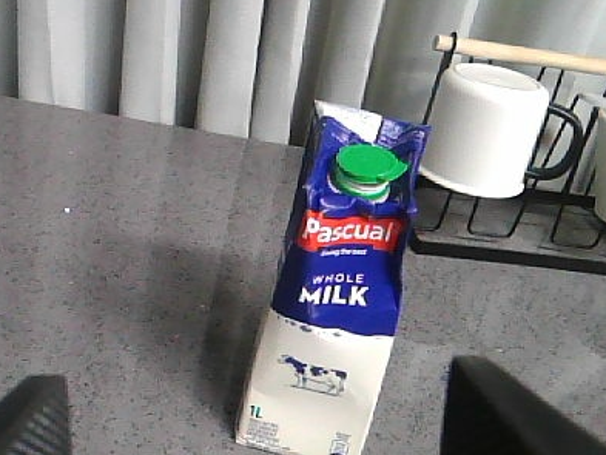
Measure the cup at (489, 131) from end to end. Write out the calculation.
True size ≈ 12.9 cm
Endpoints: (433, 118), (580, 153)
Size in the image = √((580 − 433)² + (153 − 118)²) = 151 px
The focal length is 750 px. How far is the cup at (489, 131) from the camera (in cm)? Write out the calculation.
Depth = focal length × true size ÷ size in the image = 750 × 12.9 ÷ 151 = 64.1 cm
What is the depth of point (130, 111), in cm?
80.8
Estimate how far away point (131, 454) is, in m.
0.439
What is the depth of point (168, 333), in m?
0.531
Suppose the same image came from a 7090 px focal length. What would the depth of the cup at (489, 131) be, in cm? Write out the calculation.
Depth = focal length × true size ÷ size in the image = 7090 × 12.9 ÷ 151 = 605.7 cm
